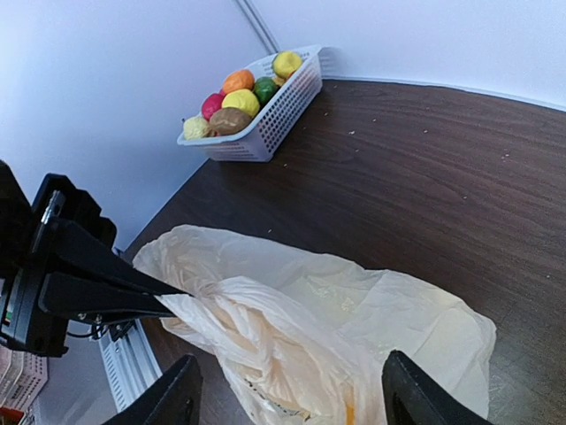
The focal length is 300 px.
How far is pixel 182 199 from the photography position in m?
0.690

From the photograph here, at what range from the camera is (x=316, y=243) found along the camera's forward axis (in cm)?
41.7

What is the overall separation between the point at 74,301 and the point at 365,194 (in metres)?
0.390

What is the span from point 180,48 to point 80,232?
2.318ft

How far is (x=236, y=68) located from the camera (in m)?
0.782

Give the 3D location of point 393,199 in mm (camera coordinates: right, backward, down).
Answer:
(147, -398, -15)

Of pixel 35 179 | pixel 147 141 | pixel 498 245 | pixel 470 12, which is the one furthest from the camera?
pixel 147 141

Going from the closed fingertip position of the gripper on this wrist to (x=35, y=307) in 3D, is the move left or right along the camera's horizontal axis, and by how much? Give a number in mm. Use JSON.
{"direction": "left", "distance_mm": 123}

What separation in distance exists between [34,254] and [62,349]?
2.47 inches

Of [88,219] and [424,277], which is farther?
[424,277]

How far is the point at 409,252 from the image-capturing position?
0.339 meters

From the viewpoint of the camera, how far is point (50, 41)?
1.476 ft

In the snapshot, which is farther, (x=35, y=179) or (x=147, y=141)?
(x=147, y=141)

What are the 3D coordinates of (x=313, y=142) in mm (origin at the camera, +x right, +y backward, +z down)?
(51, -576, -134)

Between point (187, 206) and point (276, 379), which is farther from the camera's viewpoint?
point (187, 206)

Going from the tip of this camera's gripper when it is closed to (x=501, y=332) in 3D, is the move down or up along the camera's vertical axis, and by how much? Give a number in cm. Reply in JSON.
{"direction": "down", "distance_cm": 6.6}

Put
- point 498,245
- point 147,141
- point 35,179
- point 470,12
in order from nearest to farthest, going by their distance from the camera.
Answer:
point 498,245 → point 470,12 → point 35,179 → point 147,141

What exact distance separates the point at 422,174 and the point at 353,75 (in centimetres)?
39.7

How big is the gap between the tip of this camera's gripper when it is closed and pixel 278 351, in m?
0.039

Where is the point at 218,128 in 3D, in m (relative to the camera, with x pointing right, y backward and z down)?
(-0.125, -0.526, -0.149)

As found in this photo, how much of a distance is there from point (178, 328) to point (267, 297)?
5.4cm

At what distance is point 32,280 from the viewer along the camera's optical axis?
0.109 metres

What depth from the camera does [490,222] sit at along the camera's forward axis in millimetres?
303

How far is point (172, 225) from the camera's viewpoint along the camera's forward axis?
0.641 m

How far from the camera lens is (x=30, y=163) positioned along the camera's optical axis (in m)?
0.509

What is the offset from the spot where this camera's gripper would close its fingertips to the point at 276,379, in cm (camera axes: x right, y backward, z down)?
(-0.7, -3.2, 2.4)
